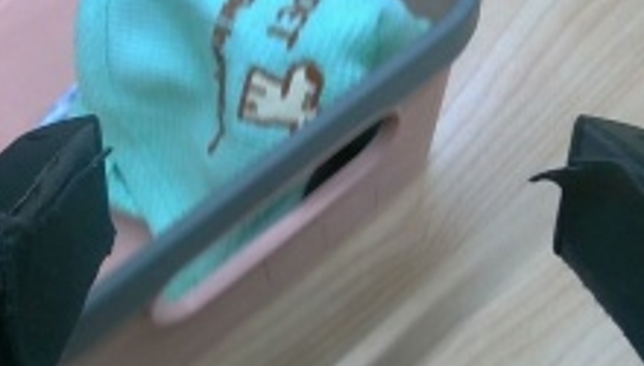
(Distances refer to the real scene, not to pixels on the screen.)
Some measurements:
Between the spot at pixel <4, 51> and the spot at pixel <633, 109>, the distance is 287 mm.
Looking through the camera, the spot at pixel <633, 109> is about 261 mm away.
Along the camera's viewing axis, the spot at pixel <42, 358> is 78 mm out.
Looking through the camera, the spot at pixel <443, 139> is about 260 mm away.
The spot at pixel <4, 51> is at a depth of 303 mm.
